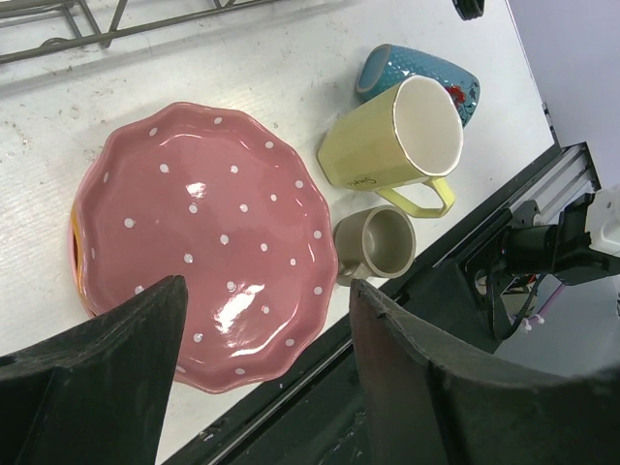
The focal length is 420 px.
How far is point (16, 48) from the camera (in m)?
0.283
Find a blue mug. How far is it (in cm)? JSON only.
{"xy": [396, 62], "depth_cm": 39.6}
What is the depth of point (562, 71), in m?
0.671
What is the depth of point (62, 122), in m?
0.295
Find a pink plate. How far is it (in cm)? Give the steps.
Pixel: (200, 207)
Opposite edges: (100, 158), (320, 331)
Apparent span = √((320 − 100)² + (331 − 158)²) = 280 px
Real span ≈ 19.3 cm
Depth = focal length × real span / apparent span = 420 × 19.3 / 280 = 28.9 cm
